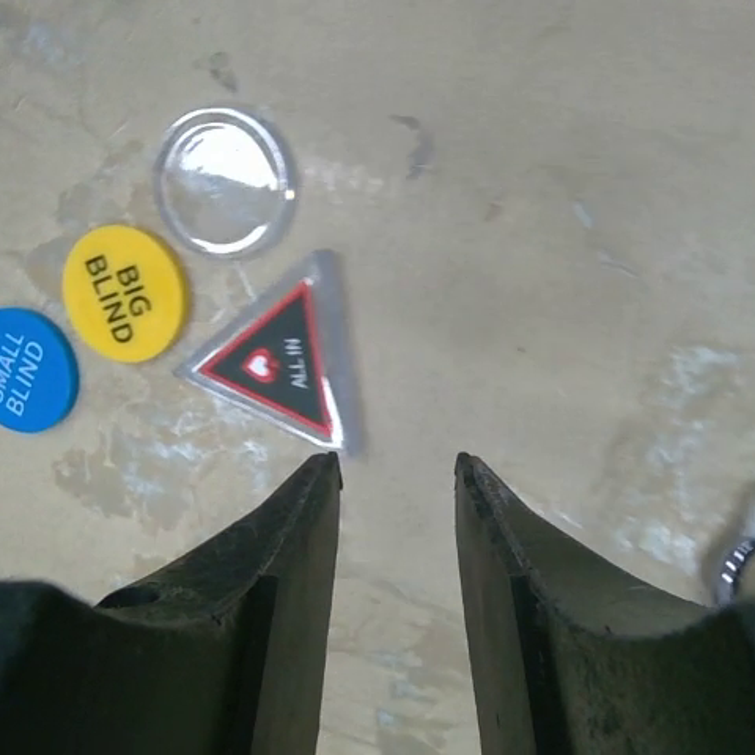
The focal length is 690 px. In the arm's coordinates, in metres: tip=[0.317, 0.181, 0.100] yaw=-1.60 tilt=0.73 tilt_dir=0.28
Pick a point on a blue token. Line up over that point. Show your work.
Blue token: at (18, 349)
Where the gripper would land: (460, 433)
Gap right in the image ≈ -0.172 m
Gap up in the image ≈ 0.026 m
Image right, in the arm's axes = (cos(yaw), sin(yaw)) = (cos(-1.60), sin(-1.60)) = (-0.029, -1.000)
Image up, in the arm's axes = (-sin(yaw), cos(yaw)) = (1.000, -0.029)
Move = gap right × image right + gap up × image up = -0.172 × (-0.029, -1.000) + 0.026 × (1.000, -0.029) = (0.031, 0.171) m
Goal = tip + move = (0.317, 0.181) + (0.031, 0.171) = (0.348, 0.352) m
Length of the move = √(0.031² + 0.171²) = 0.174 m
Lined up before moving (within 0.02 m)? 0.174 ≥ 0.02, so no
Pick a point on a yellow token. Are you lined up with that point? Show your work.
Yellow token: at (125, 291)
Where the gripper would land: (460, 433)
Gap right in the image ≈ -0.120 m
Gap up in the image ≈ 0.049 m
Image right, in the arm's axes = (cos(yaw), sin(yaw)) = (cos(-1.60), sin(-1.60)) = (-0.029, -1.000)
Image up, in the arm's axes = (-sin(yaw), cos(yaw)) = (1.000, -0.029)
Move = gap right × image right + gap up × image up = -0.120 × (-0.029, -1.000) + 0.049 × (1.000, -0.029) = (0.052, 0.119) m
Goal = tip + move = (0.317, 0.181) + (0.052, 0.119) = (0.369, 0.300) m
Length of the move = √(0.052² + 0.119²) = 0.130 m
Lined up (within 0.02 m)? 0.130 ≥ 0.02, so no
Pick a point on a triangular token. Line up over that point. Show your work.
Triangular token: at (272, 365)
Where the gripper would land: (460, 433)
Gap right in the image ≈ -0.063 m
Gap up in the image ≈ 0.023 m
Image right, in the arm's axes = (cos(yaw), sin(yaw)) = (cos(-1.60), sin(-1.60)) = (-0.029, -1.000)
Image up, in the arm's axes = (-sin(yaw), cos(yaw)) = (1.000, -0.029)
Move = gap right × image right + gap up × image up = -0.063 × (-0.029, -1.000) + 0.023 × (1.000, -0.029) = (0.025, 0.062) m
Goal = tip + move = (0.317, 0.181) + (0.025, 0.062) = (0.342, 0.243) m
Length of the move = √(0.025² + 0.062²) = 0.067 m
Lined up before moving (within 0.02 m)? 0.067 ≥ 0.02, so no
